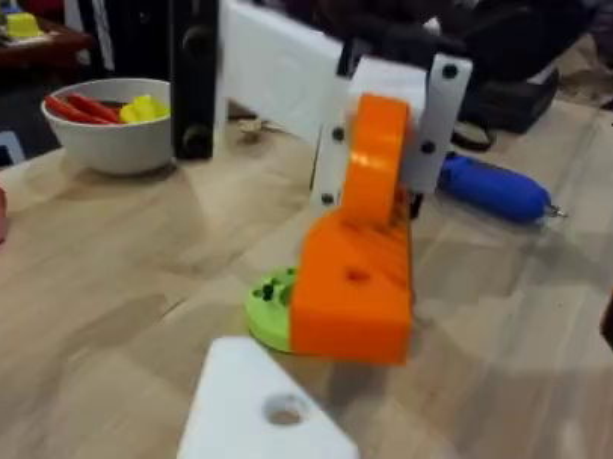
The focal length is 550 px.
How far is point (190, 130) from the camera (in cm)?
35.9
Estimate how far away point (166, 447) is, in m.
0.332
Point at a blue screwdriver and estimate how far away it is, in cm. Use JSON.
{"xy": [497, 189], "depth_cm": 56.0}
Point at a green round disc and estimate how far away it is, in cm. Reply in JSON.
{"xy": [269, 296], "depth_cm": 41.9}
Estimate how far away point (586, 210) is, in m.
0.607
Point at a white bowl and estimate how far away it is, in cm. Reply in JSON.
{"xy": [124, 150], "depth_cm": 55.8}
